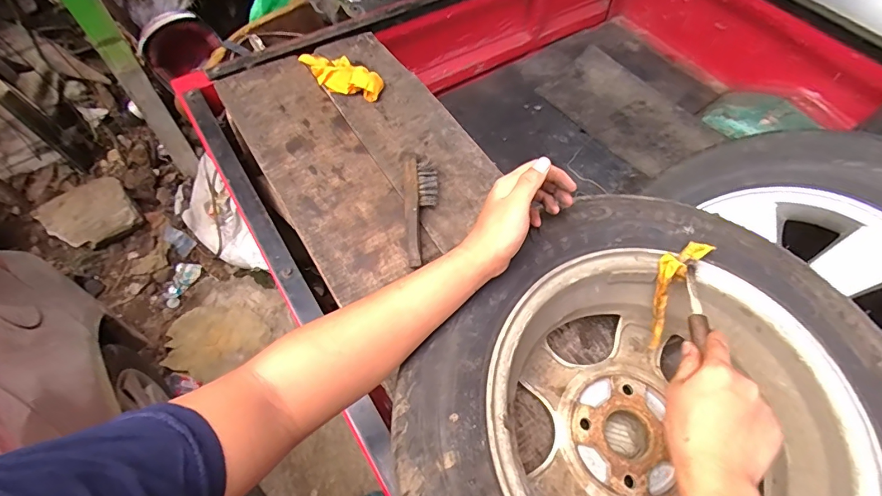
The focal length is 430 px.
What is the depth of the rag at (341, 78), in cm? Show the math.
Opposite edges: (300, 55), (379, 96)
Physical span ≈ 16.8 cm
Span in pixels = √((379 - 300)² + (96 - 55)²) = 89 px
Depth = focal length · physical span / span in pixels = 430 · 16.8 / 89 = 81.2 cm
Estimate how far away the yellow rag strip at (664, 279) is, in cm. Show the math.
Opposite edges: (709, 244), (648, 349)
Physical span ≈ 13.9 cm
Span in pixels = √((709 - 648)² + (349 - 244)²) = 121 px
Depth = focal length · physical span / span in pixels = 430 · 13.9 / 121 = 49.4 cm
